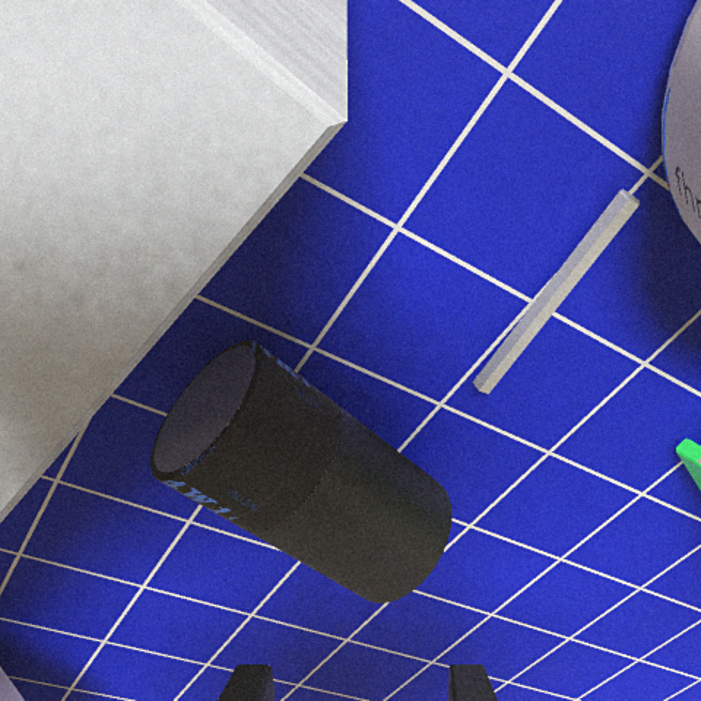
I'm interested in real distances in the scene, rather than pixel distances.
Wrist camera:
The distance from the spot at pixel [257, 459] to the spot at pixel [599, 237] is 8 cm.
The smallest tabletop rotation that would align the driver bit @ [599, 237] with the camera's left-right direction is 65°.
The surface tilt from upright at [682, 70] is 0°.
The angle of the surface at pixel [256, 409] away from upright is 33°.
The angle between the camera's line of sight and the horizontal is 51°.
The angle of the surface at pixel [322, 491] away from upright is 54°.
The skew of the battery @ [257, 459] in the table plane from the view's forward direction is 42°.
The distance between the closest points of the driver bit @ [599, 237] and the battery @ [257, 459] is 2 cm.
